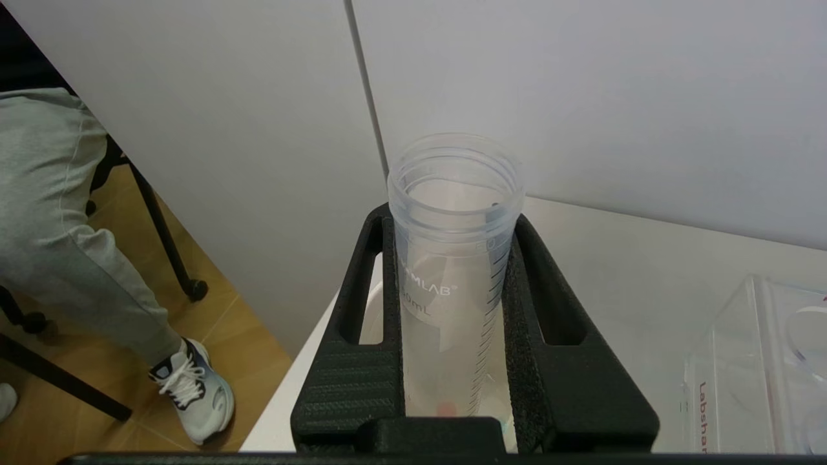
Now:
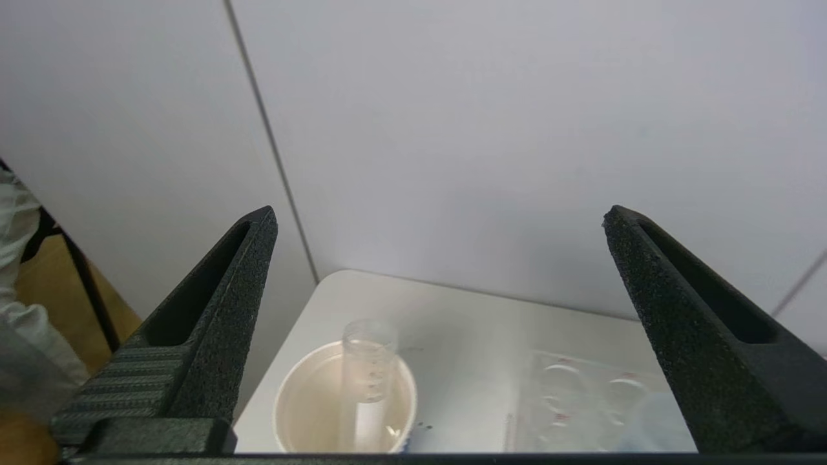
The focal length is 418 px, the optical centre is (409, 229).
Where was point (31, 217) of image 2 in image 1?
[98, 143]
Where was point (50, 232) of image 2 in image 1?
[117, 161]
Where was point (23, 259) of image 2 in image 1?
[93, 187]
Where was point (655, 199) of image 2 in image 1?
out of view
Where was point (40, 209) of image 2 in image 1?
[107, 137]
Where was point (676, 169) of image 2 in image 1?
out of view
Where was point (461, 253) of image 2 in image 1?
[599, 152]
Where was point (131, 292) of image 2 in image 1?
[190, 217]
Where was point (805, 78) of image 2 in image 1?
out of view
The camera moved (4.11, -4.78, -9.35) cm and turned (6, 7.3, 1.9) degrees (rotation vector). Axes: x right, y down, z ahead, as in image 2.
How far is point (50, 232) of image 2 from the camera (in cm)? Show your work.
In image 1: (117, 161)
Lens distortion: small
Without the rotation = (117, 161) rotated by (-6, -7.3, -1.9) degrees = (32, 212)
Disparity in y = 212 - 232 = -20 px
Pixels from centre = 212 - 229 = -17 px
Depth = (focal length * move down - pixels from centre * move ahead) / disparity = (418 * (-4.78) - (-17) * (-9.35)) / (-20) = (-1998.04 - 158.95) / (-20) = -2156.99 / (-20) = 107.8 cm
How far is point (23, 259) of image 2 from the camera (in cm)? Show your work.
In image 1: (93, 187)
Lens distortion: small
Without the rotation = (93, 187) rotated by (-6, -7.3, -1.9) degrees = (1, 241)
Disparity in x = 1 - 23 = -22 px
Pixels from centre = 1 - 409 = -408 px
Depth = (focal length * move right - pixels from centre * move ahead) / disparity = (418 * 4.11 - (-408) * (-9.35)) / (-22) = (1717.98 - 3814.8) / (-22) = -2096.82 / (-22) = 95.3 cm
